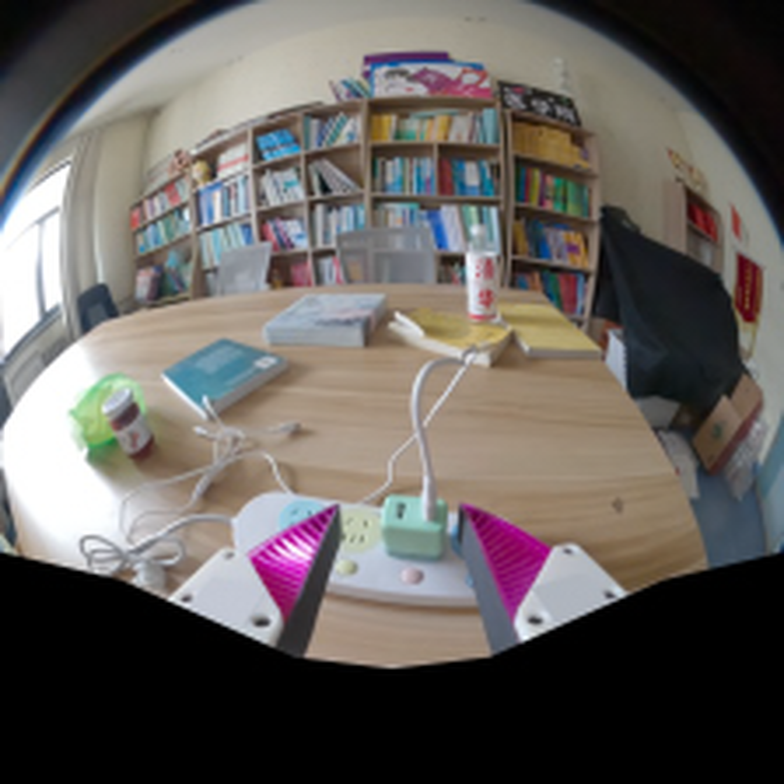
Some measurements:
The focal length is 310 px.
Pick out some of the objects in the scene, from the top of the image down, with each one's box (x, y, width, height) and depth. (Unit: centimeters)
wooden bookshelf: [178, 94, 420, 221]; 155.0 cm
clear plastic bottle: [466, 224, 34, 98]; 52.9 cm
gray mesh chair: [336, 228, 102, 56]; 128.0 cm
gray mesh chair: [214, 242, 56, 56]; 172.9 cm
thick gray book: [262, 294, 123, 52]; 56.0 cm
open yellow book: [500, 304, 102, 56]; 55.9 cm
open yellow book: [388, 308, 123, 60]; 53.2 cm
teal book: [161, 340, 126, 80]; 45.5 cm
white power strip: [234, 494, 242, 112]; 18.6 cm

